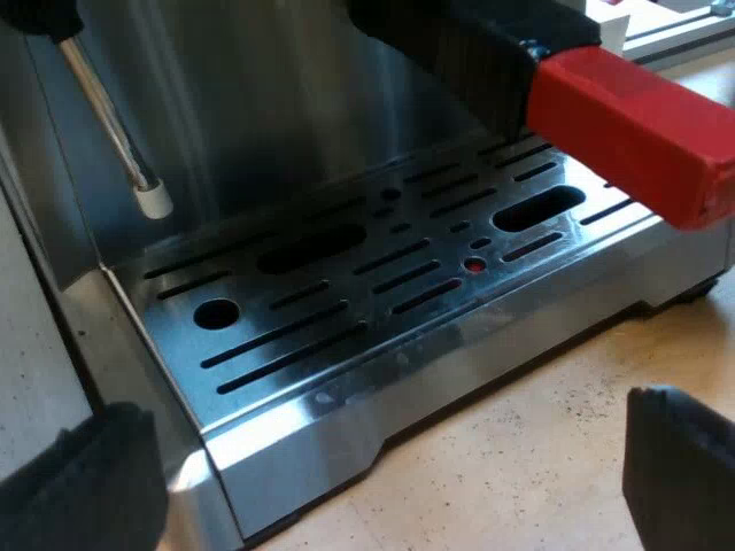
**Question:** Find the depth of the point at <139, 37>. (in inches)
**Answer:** 10.5 in

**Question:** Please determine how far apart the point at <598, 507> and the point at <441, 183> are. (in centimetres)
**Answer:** 17.7 cm

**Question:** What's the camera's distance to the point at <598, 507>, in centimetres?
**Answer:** 28.4 cm

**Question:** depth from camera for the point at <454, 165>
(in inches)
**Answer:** 15.0 in

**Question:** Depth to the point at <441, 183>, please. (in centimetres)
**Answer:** 36.7 cm

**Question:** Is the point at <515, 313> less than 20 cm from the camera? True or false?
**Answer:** false

